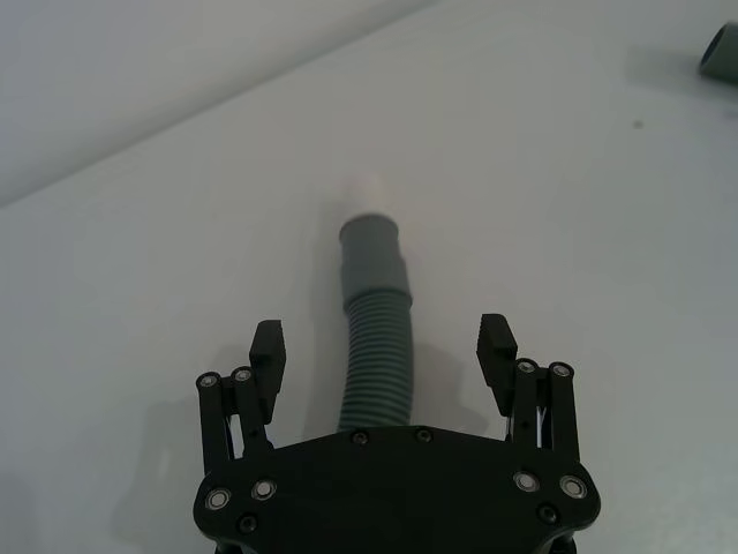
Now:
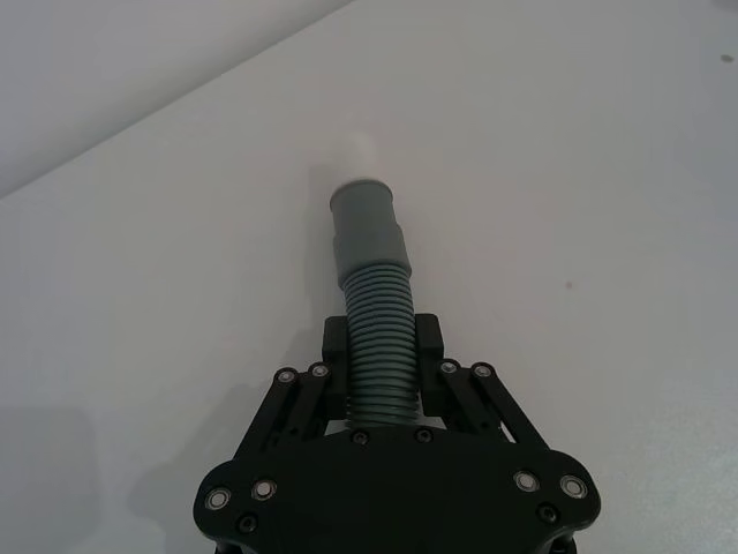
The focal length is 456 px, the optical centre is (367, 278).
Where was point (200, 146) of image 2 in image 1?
[158, 204]
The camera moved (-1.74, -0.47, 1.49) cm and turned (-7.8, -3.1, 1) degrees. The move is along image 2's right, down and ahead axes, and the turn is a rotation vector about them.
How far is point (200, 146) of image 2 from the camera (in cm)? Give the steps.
Same point in image 1: (158, 204)
Lens distortion: small
Without the rotation = (158, 204) rotated by (7.8, 3.1, -1) degrees = (179, 145)
Shift in x = 179 - 200 = -21 px
Pixels from centre = 179 - 367 = -188 px
Depth = (focal length * move right - pixels from centre * move ahead) / shift = (456 * (-1.74) - (-188) * 1.49) / (-21) = (-793.44 - (-280.12)) / (-21) = -513.32 / (-21) = 24.4 cm
